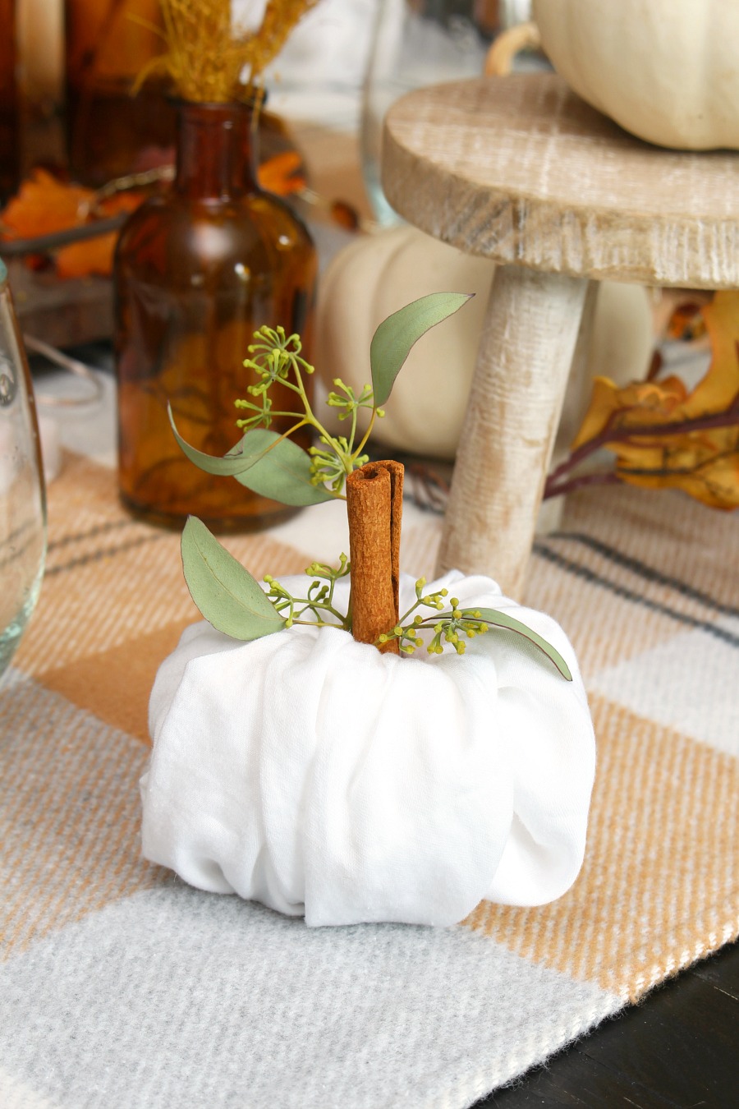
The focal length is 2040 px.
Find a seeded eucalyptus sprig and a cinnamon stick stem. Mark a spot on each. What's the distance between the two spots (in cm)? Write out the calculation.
Seeded eucalyptus sprig: at (319, 485), depth: about 59.1 cm
Cinnamon stick stem: at (376, 548), depth: about 57.1 cm
Difference in the image plane: about 2.4 cm
Depth difference = 59.1 - 57.1 = 2.0 cm
Total distance = sqrt(difference in the image plane^2 + depth difference^2) = sqrt(2.4^2 + 2.0^2) = 3.1 cm
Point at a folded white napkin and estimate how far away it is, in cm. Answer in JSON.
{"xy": [370, 767], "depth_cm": 54.9}
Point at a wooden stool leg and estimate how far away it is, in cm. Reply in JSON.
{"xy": [512, 424], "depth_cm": 70.3}
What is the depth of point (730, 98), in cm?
67.8
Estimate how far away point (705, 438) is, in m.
0.79
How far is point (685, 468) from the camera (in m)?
0.80
